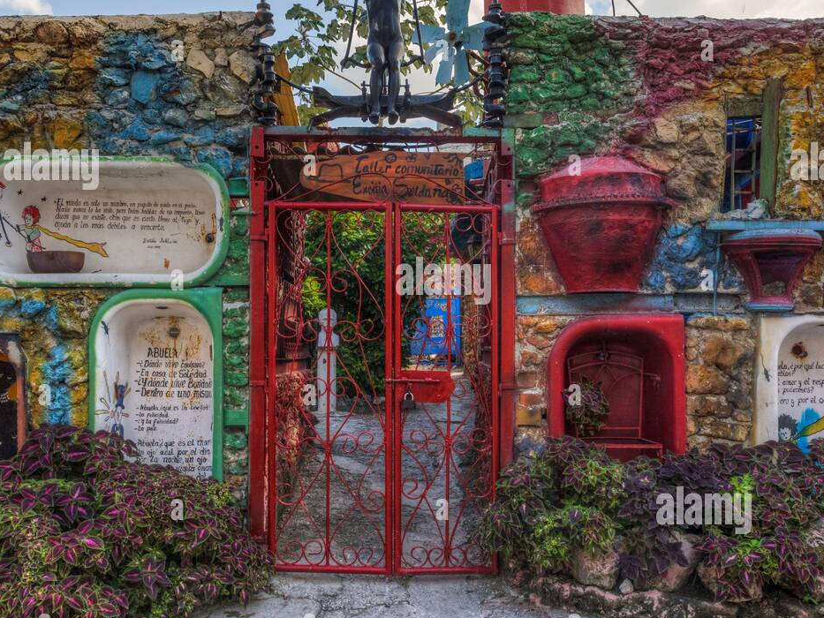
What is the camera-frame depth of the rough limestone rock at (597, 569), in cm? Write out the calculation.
Edge pixels: (570, 570), (618, 569)
Physical size across the line of sight: about 29.4 cm
Apparent size = sqrt((618 - 570)^2 + (570 - 569)^2) = 48 px
Focal length: about 650 px
Depth = focal length * physical size / apparent size = 650 * 29.4 / 48 = 398.1 cm
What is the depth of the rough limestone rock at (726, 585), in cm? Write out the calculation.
Edge pixels: (696, 573), (764, 584)
Physical size across the line of sight: about 39.7 cm
Apparent size = sqrt((764 - 696)^2 + (584 - 573)^2) = 69 px
Depth = focal length * physical size / apparent size = 650 * 39.7 / 69 = 374.0 cm
